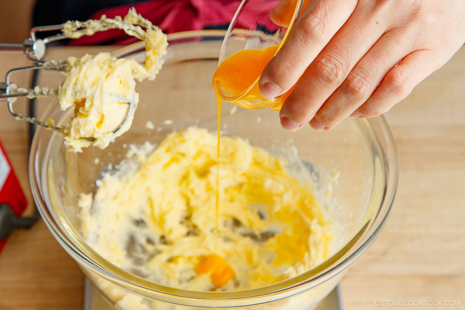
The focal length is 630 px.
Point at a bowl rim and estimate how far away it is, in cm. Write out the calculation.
Pixel: (241, 295)
Edges: (48, 228), (383, 225)
Size in the image = √((383 - 48)² + (228 - 225)²) = 335 px
Real size ≈ 22.5 cm
Depth = focal length · real size / size in the image = 630 · 22.5 / 335 = 42.3 cm
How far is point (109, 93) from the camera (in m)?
0.429
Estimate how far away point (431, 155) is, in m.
0.602
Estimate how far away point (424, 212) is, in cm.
56.2
